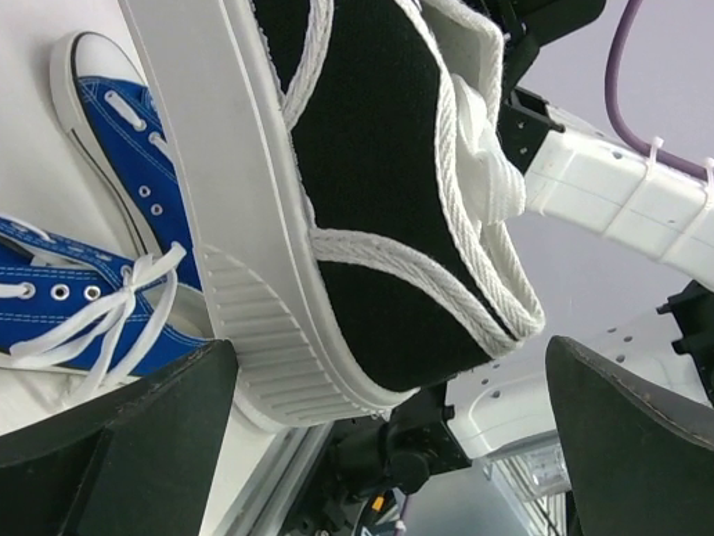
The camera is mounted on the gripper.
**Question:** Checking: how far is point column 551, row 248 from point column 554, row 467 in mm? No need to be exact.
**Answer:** Around 433 mm.

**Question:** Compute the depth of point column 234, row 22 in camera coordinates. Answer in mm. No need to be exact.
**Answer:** Somewhere near 113 mm.

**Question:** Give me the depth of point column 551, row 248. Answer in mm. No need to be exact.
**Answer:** About 723 mm from the camera.

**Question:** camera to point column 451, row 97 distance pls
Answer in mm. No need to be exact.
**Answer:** Roughly 116 mm.

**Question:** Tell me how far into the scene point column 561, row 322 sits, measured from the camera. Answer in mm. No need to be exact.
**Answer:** Point column 561, row 322 sits about 752 mm away.

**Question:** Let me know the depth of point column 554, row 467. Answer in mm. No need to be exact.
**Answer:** Around 920 mm.

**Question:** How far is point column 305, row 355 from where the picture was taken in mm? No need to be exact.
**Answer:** The camera is 138 mm from point column 305, row 355.

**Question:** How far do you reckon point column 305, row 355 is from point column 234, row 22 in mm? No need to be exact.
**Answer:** Somewhere around 78 mm.

